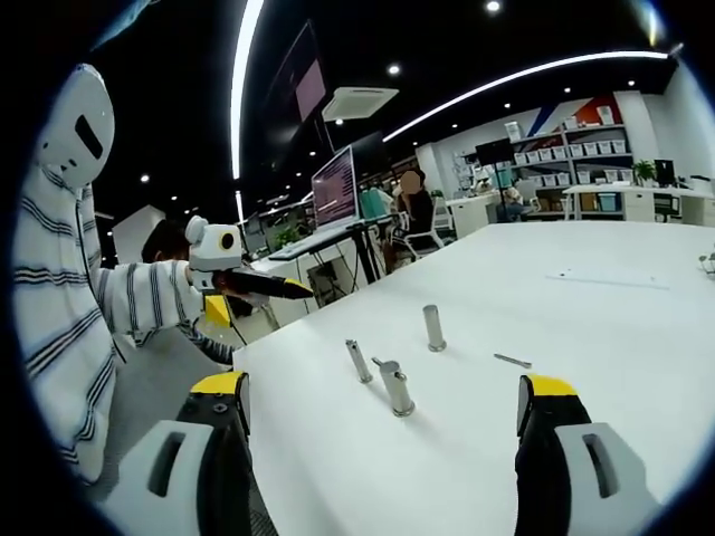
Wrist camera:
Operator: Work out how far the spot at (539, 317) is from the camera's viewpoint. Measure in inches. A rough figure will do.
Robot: 11in
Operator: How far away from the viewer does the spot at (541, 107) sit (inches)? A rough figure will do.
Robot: 132in
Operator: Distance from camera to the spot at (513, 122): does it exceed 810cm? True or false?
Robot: False
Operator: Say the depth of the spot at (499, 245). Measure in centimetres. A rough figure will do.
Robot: 70cm
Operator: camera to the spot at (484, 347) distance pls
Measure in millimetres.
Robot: 282mm
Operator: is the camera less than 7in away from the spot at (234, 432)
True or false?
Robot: True
